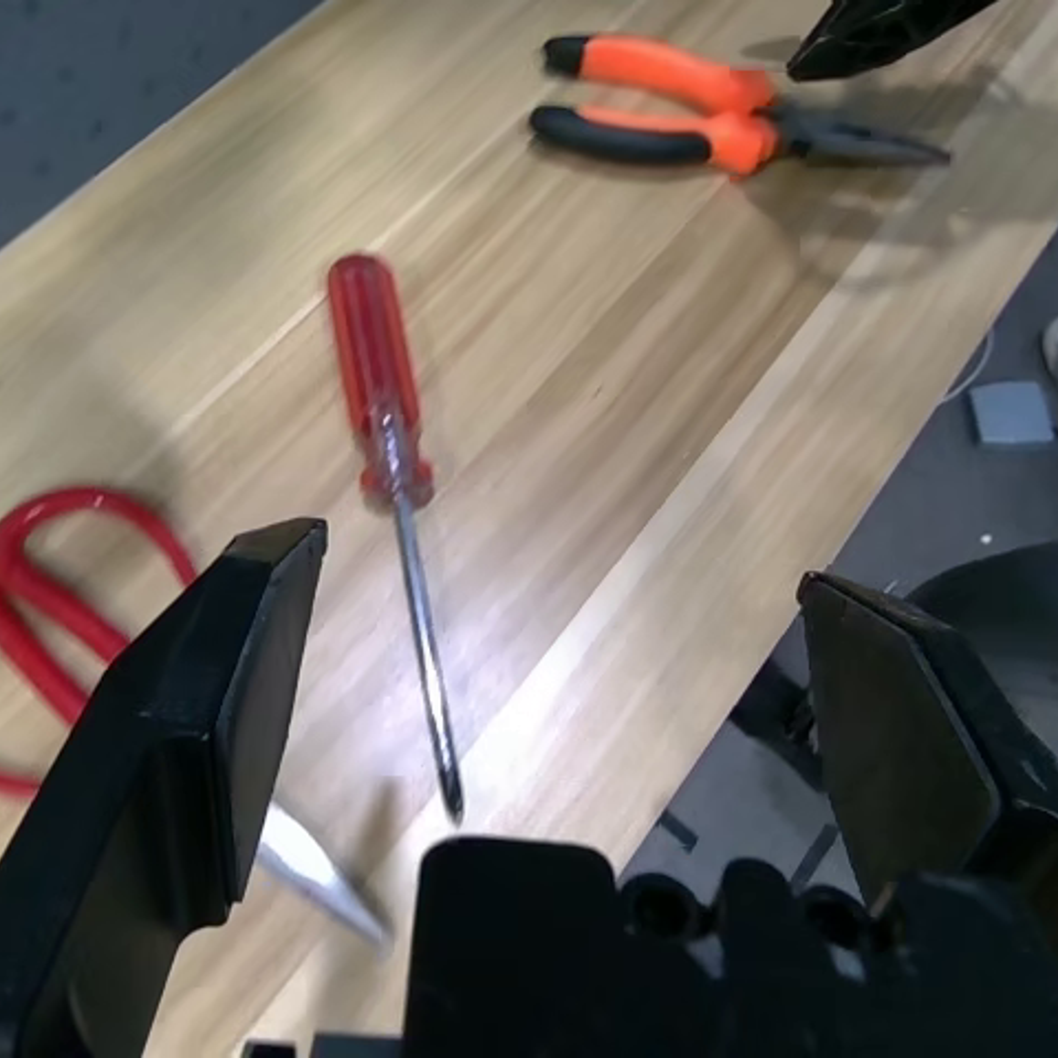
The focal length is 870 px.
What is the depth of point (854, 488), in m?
0.27
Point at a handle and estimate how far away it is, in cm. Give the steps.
Pixel: (602, 56)
Endpoints: (546, 42), (773, 98)
Span in pixels = √((773 − 546)² + (98 − 42)²) = 234 px
Real span ≈ 8.9 cm
Distance = focal length × real span / span in pixels = 870 × 8.9 / 234 = 33.1 cm
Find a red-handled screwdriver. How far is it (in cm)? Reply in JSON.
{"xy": [373, 358], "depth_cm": 28.3}
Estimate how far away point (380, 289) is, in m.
0.29
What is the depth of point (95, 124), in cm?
30.4
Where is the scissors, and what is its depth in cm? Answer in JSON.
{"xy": [12, 583], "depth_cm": 26.0}
